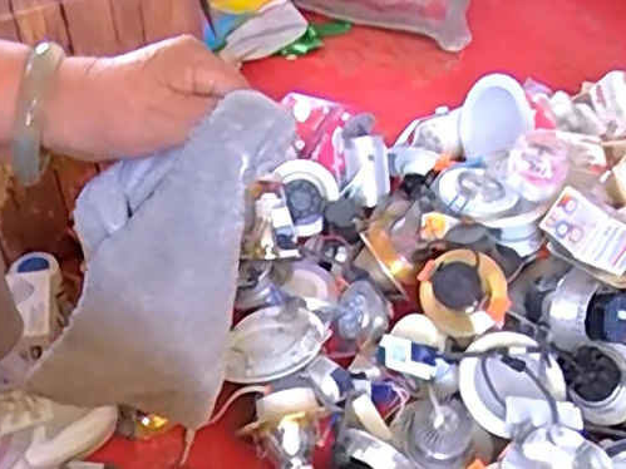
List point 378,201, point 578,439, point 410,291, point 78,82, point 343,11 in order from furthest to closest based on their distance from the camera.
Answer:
point 343,11
point 378,201
point 410,291
point 578,439
point 78,82

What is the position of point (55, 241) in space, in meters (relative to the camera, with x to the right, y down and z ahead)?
(-0.309, 0.008, 0.931)

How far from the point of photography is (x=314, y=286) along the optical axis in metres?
0.94

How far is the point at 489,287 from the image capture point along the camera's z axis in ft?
2.53

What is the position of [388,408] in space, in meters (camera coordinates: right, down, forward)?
(0.077, 0.179, 0.788)

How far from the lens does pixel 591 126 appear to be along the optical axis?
107.6 centimetres

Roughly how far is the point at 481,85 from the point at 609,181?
0.29m

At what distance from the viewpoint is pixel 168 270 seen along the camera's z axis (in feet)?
1.35

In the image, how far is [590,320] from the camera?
75.2cm

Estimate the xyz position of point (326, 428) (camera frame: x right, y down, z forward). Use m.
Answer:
(0.014, 0.190, 0.752)

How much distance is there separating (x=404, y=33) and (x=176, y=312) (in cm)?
119.6

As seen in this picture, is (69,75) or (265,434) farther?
(265,434)

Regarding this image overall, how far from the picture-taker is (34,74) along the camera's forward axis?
396 millimetres

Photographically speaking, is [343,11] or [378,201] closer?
[378,201]

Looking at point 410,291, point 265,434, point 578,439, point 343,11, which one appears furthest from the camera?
point 343,11

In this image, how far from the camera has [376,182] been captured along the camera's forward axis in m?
1.03

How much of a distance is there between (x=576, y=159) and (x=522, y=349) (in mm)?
286

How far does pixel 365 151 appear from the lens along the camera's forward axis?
1.03 metres

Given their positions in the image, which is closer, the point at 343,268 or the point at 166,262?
the point at 166,262

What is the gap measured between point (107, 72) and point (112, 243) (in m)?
0.09

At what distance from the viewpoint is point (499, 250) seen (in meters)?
0.85

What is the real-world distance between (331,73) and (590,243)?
809 millimetres

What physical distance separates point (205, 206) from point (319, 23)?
4.124ft
